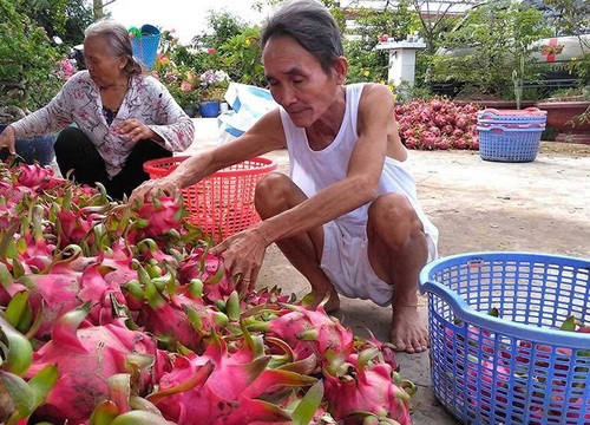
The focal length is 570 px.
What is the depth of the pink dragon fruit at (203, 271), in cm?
123.0
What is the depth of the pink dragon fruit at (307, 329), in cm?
103.7
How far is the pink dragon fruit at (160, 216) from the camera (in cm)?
149.4
